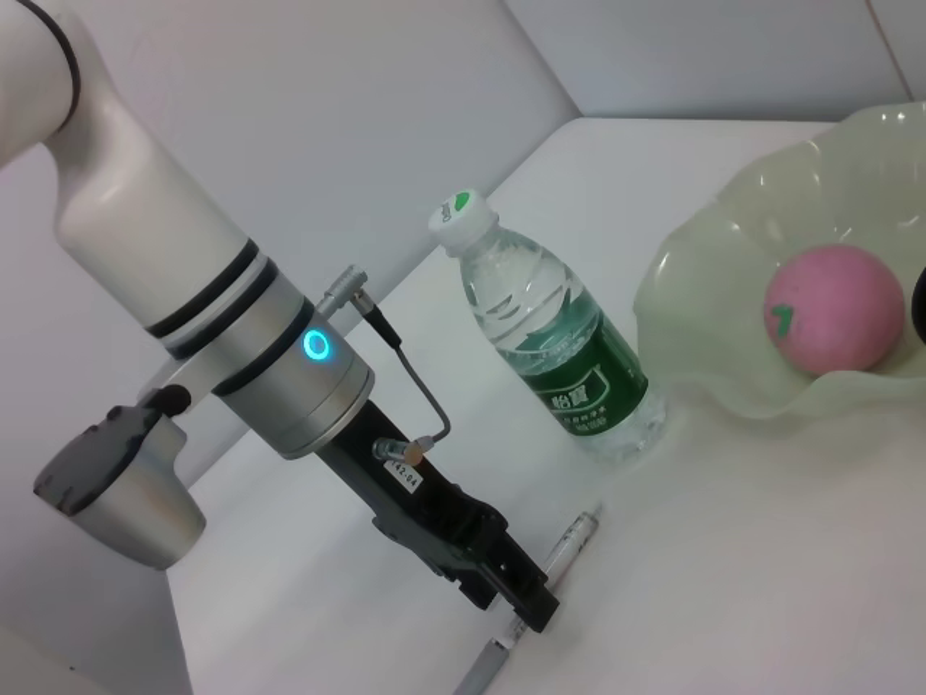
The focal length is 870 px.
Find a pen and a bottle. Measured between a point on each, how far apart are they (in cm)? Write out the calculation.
Pen: at (567, 546), depth: about 47.1 cm
Bottle: at (559, 355), depth: about 45.9 cm
Offset in the image plane: about 10.3 cm
Depth offset = 47.1 - 45.9 = 1.2 cm
Total distance = sqrt(offset in the image plane^2 + depth offset^2) = sqrt(10.3^2 + 1.2^2) = 10.4 cm
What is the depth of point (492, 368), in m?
0.667
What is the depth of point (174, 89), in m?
0.770
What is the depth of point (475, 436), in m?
0.616
